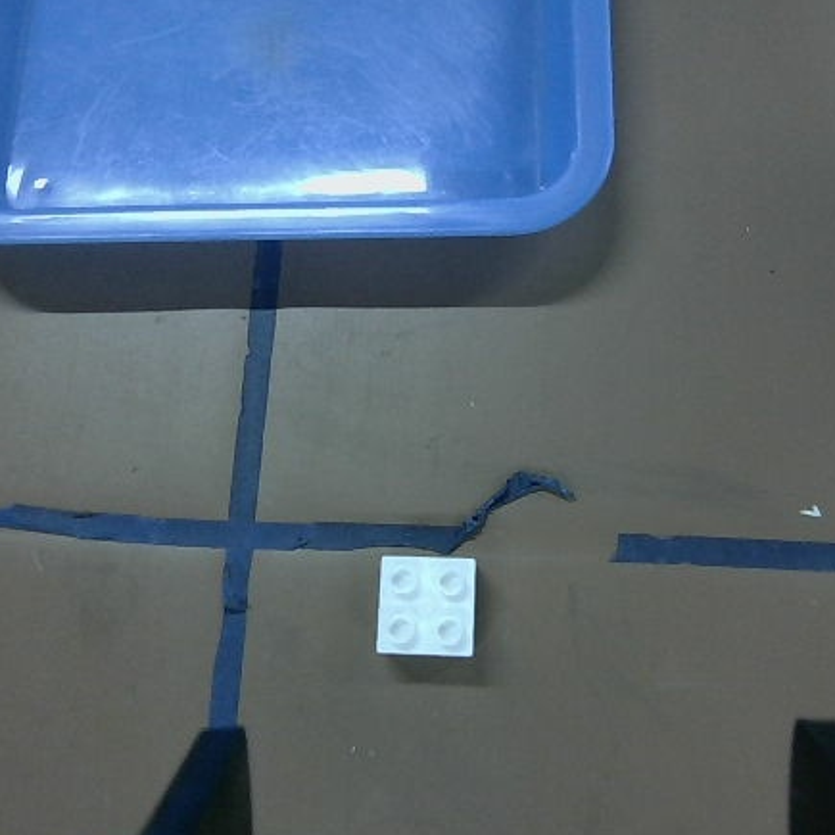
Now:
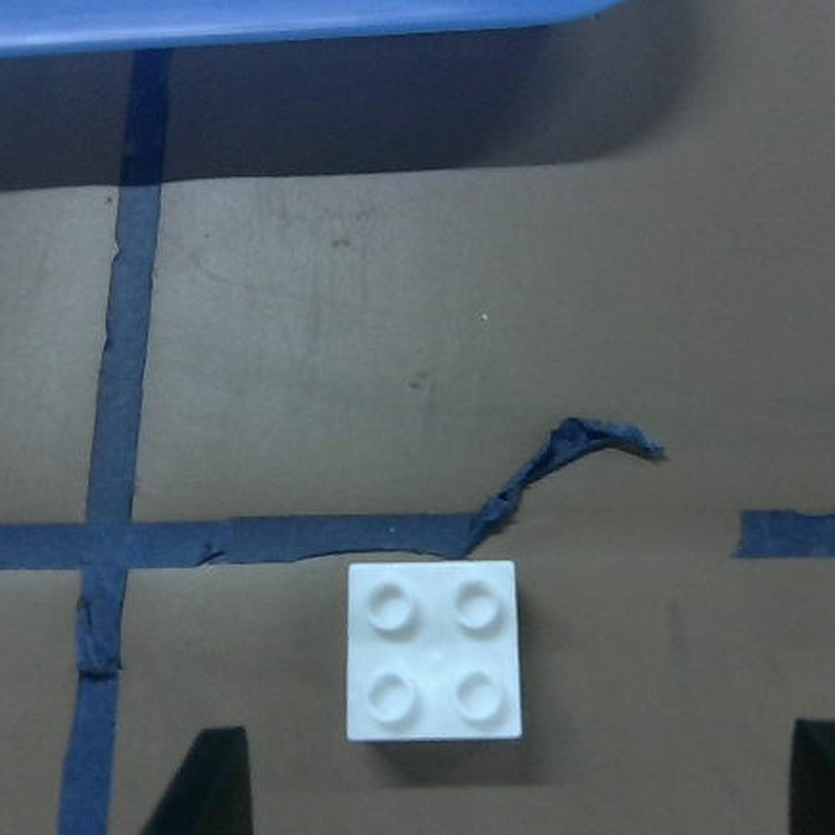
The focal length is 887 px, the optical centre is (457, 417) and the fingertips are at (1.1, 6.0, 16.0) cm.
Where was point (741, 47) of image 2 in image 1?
[648, 229]
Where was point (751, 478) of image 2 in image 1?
[625, 514]
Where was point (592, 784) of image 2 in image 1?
[515, 687]
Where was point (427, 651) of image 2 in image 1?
[423, 607]
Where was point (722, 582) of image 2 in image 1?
[602, 575]
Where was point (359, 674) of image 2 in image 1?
[385, 617]
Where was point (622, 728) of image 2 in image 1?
[535, 656]
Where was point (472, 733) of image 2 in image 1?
[444, 652]
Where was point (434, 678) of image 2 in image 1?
[426, 621]
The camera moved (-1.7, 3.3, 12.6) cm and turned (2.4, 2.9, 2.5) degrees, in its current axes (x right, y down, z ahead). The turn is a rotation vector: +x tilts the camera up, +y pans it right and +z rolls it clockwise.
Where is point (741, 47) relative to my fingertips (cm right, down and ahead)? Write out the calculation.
In image 1: (648, 229)
Lens distortion: small
With the camera's turn undone = (648, 229) rotated by (-2.4, -2.9, -2.5) degrees = (593, 262)
Parallax in y = 262 − 47 = 215 px
Pixels from centre = 262 − 417 = -155 px
Depth = (focal length × move down − pixels from centre × move ahead) ÷ parallax = (887 × 3.3 − (-155) × 12.6) ÷ 215 = (2927.1 − (-1953)) ÷ 215 = 4880.1 ÷ 215 = 22.7 cm
Right of the camera = (x − centre x) × depth ÷ focal length = (741 − 457) × 22.7 ÷ 887 = 7.3 cm
Down from the camera = (y − centre y) × depth ÷ focal length = (47 − 417) × 22.7 ÷ 887 = -9.5 cm
Offset = (right, down, depth) − fingertips = (7.3, -9.5, 22.7) − (1.1, 6.0, 16.0) = (6.2, -15.5, 6.7) cm
If I closed now, would that point be between the fingertips? no
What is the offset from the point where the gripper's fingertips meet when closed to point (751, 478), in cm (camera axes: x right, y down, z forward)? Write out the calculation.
In image 1: (625, 514)
Lens distortion: small
With the camera's turn undone = (625, 514) rotated by (-2.4, -2.9, -2.5) degrees = (585, 544)
Parallax in x = 585 − 751 = -166 px
Pixels from centre = 585 − 457 = 128 px
Depth = (focal length × move right − pixels from centre × move ahead) ÷ parallax = (887 × (-1.7) − 128 × 12.6) ÷ (-166) = (-1507.9 − 1612.8) ÷ (-166) = -3120.7 ÷ (-166) = 18.8 cm
Right of the camera = (x − centre x) × depth ÷ focal length = (751 − 457) × 18.8 ÷ 887 = 6.2 cm
Down from the camera = (y − centre y) × depth ÷ focal length = (478 − 417) × 18.8 ÷ 887 = 1.3 cm
Offset = (right, down, depth) − fingertips = (6.2, 1.3, 18.8) − (1.1, 6.0, 16.0) = (5.1, -4.7, 2.8) cm
If I closed now, would that point be between the fingertips? no
